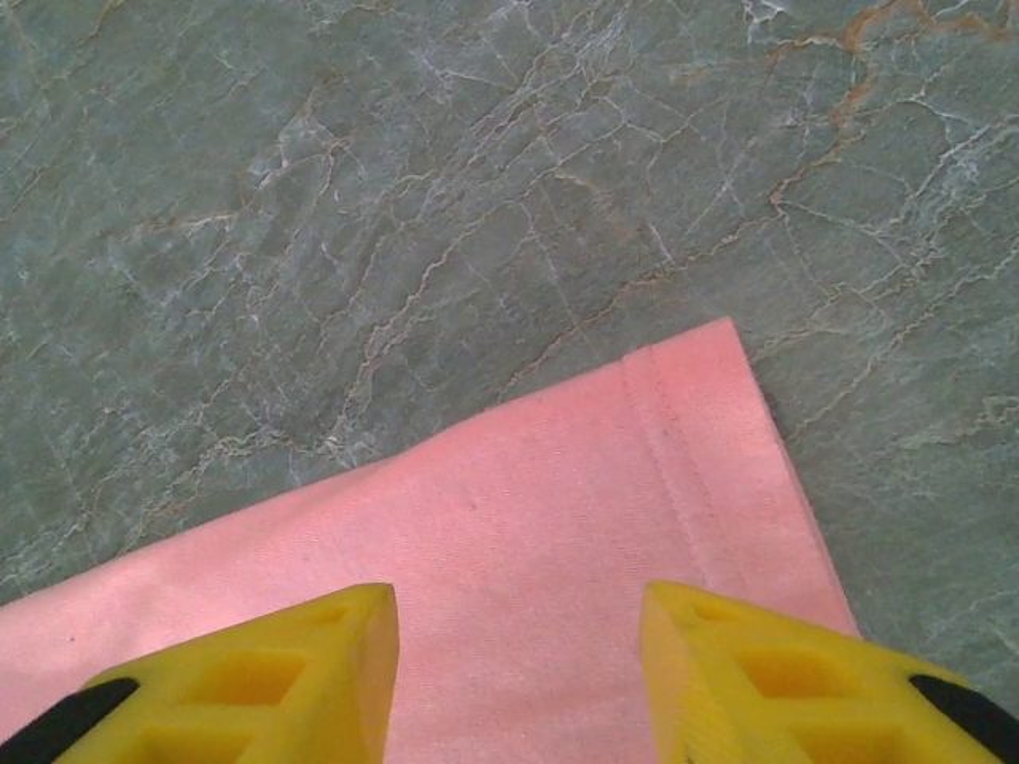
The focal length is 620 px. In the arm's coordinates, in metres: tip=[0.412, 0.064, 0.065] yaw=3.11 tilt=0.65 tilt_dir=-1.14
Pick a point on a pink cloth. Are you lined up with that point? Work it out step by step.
Pink cloth: at (521, 529)
Spot straight below the gripper: (582, 562)
Error right in the picture ~ -0.014 m
Error up in the picture ~ 0.007 m
Picture right, in the arm's axes = (cos(yaw), sin(yaw)) = (cos(3.11), sin(3.11)) = (-1.000, 0.032)
Picture up, in the arm's axes = (-sin(yaw), cos(yaw)) = (-0.032, -1.000)
Move = error right * picture right + error up * picture up = -0.014 * (-1.000, 0.032) + 0.007 * (-0.032, -1.000) = (0.014, -0.007) m
New position = tip + move = (0.412, 0.064) + (0.014, -0.007) = (0.426, 0.057) m
Length of the move = sqrt(0.014**2 + (-0.007)**2) = 0.016 m
Lined up (within 0.02 m)? 0.016 < 0.02, so yes
